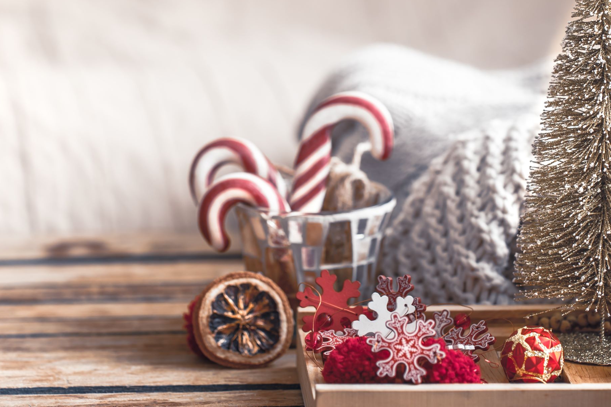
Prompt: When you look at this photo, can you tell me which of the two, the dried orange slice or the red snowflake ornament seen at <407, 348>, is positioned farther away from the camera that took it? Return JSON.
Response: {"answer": "dried orange slice"}

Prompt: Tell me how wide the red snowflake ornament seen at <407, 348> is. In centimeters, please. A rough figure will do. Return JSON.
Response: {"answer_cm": 3}

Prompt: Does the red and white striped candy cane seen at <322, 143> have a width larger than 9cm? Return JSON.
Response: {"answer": false}

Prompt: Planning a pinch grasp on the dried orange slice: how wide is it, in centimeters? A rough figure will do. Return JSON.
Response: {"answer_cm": 5}

